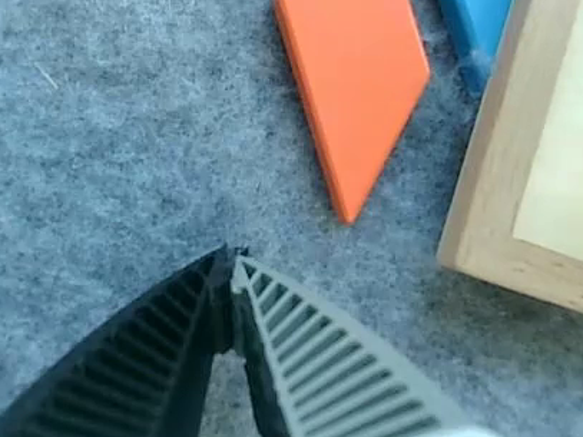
Q1. what depth is point (504, 294) at
[metres] Just the number.
A1. 0.140

Q2. If I'm looking through this camera, how far away is point (258, 237)? [metres] Just the number.
A2. 0.132

Q3. What distance is point (572, 234) from the camera at? [metres] Just the number.
A3. 0.136

Q4. What's the depth of point (483, 50) in this frame? [metres] Just the number.
A4. 0.130

